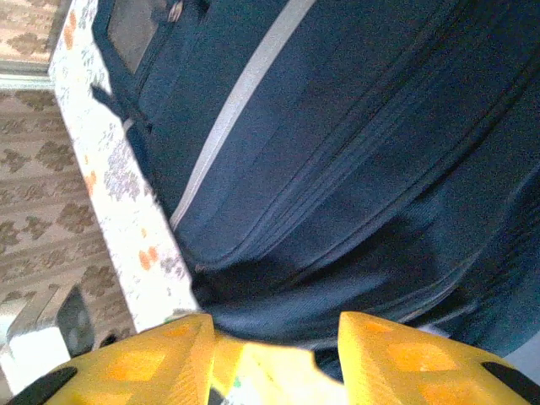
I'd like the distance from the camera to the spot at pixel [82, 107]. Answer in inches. 23.3 inches
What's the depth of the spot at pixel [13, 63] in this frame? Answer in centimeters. 66.8 centimeters
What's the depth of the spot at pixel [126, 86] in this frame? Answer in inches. 13.1 inches
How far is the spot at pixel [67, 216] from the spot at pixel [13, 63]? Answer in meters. 0.329 meters
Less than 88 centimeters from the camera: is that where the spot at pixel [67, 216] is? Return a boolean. True
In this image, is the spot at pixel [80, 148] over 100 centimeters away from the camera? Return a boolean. False
